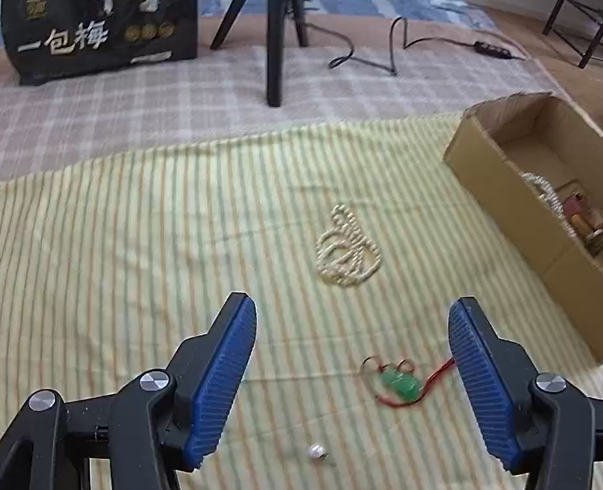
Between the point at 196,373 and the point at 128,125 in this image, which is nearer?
the point at 196,373

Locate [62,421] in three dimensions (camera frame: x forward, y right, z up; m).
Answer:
(0.066, -0.050, -0.037)

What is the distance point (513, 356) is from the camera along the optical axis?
81mm

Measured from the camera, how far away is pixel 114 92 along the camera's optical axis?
0.369 metres

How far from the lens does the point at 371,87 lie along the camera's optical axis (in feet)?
1.397

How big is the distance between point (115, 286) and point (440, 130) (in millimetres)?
341

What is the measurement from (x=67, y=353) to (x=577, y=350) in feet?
1.228

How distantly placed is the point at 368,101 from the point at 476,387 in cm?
37.6

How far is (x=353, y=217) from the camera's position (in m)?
0.314

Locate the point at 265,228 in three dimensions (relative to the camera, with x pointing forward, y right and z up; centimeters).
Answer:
(29.8, -2.6, 1.2)

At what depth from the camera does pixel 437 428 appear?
0.745ft

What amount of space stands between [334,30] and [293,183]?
301 mm

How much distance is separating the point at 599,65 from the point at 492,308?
2.057 m

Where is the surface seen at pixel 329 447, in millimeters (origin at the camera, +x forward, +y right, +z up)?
(216, 13, -121)

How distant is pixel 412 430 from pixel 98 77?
45.1 cm

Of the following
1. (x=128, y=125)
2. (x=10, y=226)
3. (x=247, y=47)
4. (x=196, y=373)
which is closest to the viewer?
(x=196, y=373)

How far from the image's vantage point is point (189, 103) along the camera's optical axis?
14.68 inches

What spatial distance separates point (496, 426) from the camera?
0.228 feet

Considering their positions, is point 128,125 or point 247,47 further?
point 247,47

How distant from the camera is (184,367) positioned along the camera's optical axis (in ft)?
0.280

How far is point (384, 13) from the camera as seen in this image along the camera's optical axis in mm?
599

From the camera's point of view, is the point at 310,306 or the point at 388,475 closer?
the point at 388,475

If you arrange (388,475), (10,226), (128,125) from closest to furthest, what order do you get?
1. (388,475)
2. (10,226)
3. (128,125)
